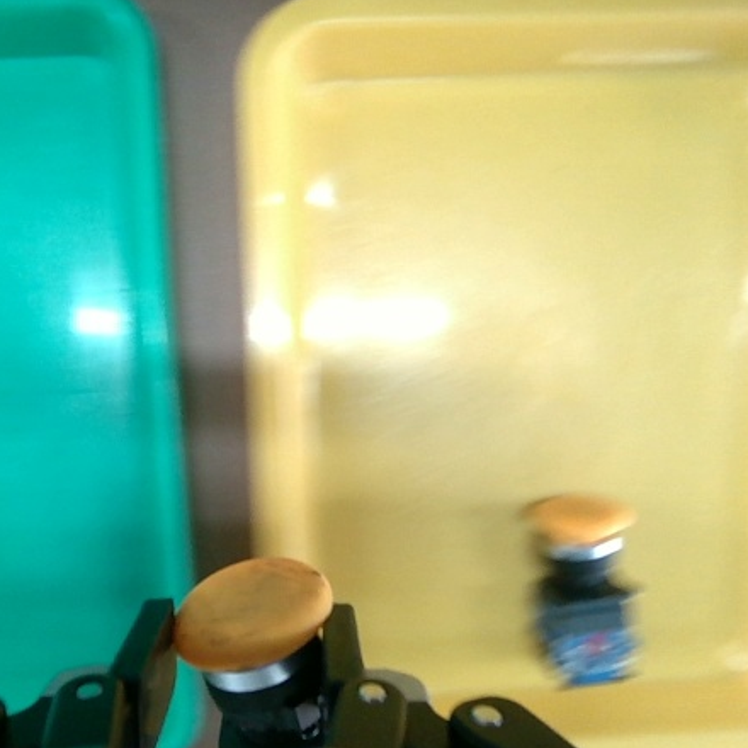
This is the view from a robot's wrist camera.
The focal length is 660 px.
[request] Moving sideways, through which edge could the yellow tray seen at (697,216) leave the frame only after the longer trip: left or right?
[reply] Left.
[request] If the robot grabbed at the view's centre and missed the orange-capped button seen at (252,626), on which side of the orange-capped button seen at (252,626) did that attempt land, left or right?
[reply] Right.
